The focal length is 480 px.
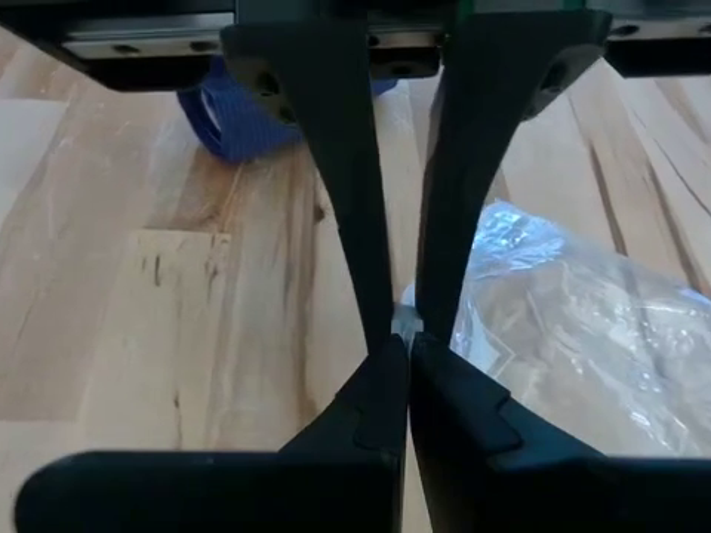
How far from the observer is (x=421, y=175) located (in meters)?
0.243

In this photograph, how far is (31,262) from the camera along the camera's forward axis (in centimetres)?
19.4

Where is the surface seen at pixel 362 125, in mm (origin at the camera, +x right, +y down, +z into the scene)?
(1, -31, 106)

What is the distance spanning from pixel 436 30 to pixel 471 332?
0.118m

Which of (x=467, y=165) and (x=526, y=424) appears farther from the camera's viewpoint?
(x=467, y=165)

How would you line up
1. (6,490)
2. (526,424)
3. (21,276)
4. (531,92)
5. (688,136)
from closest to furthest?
(526,424) → (531,92) → (6,490) → (21,276) → (688,136)

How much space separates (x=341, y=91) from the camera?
0.102 meters

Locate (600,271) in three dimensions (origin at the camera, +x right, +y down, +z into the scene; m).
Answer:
(0.112, 0.002, 0.221)

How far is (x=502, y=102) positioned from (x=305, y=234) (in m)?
0.127

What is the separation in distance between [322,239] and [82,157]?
122 millimetres

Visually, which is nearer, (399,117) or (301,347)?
(301,347)

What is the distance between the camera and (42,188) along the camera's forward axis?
0.701 feet

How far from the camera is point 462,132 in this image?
0.106m

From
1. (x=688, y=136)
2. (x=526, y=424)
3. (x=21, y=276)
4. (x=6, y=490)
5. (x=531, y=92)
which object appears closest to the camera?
(x=526, y=424)

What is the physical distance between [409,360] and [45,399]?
147 millimetres

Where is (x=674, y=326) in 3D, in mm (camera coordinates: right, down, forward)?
(139, 26, 210)

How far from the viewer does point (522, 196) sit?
24.1 cm

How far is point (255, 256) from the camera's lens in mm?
207

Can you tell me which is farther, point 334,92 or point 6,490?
point 6,490

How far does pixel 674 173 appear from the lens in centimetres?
26.2

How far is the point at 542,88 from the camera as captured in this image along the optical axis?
0.348ft

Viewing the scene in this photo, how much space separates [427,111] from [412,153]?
1.41 inches

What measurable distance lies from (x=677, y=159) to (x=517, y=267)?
0.442 feet
